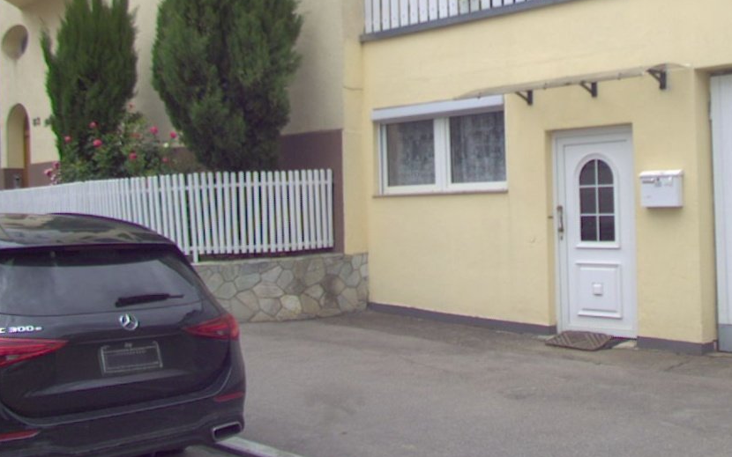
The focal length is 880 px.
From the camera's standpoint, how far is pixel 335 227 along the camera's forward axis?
10.3 metres

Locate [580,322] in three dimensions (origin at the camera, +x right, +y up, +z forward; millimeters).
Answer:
(2125, -900, 8550)

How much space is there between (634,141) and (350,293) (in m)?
3.83

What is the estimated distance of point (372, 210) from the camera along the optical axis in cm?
1036

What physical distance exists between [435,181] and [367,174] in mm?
845

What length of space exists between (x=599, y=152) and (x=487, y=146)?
1.54 meters

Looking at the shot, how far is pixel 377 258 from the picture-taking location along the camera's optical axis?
408 inches

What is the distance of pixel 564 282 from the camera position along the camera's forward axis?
28.4ft

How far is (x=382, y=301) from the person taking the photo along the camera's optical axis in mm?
10326

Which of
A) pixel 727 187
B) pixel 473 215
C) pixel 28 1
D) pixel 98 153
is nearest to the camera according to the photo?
pixel 727 187

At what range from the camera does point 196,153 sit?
11.5m

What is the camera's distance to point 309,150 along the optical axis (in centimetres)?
1063

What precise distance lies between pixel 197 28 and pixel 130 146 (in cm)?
271

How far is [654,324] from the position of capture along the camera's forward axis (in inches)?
308

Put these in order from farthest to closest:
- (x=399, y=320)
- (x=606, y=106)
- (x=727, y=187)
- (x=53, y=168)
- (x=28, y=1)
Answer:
1. (x=28, y=1)
2. (x=53, y=168)
3. (x=399, y=320)
4. (x=606, y=106)
5. (x=727, y=187)

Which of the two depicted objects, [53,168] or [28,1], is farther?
[28,1]

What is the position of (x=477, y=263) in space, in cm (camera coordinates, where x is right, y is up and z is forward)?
(120, -36, 927)

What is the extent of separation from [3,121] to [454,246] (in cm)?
1098

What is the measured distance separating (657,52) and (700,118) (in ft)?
2.32

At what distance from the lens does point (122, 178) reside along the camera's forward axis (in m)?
12.3

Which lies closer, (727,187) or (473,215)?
(727,187)

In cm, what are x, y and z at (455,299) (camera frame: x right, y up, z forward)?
(99, -75, 951)

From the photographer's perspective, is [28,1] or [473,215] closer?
[473,215]
